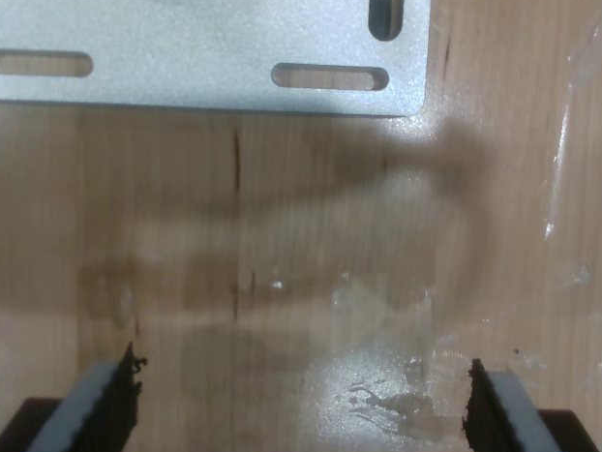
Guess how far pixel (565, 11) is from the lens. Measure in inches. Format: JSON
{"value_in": 6.1}
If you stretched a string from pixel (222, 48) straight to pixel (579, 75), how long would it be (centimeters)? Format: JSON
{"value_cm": 9.6}
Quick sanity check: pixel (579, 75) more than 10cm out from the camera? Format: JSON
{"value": true}
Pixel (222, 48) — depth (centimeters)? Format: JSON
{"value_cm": 14.1}
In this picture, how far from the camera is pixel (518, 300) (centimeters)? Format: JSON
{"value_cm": 17.2}
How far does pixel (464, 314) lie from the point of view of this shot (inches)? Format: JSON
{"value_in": 6.7}
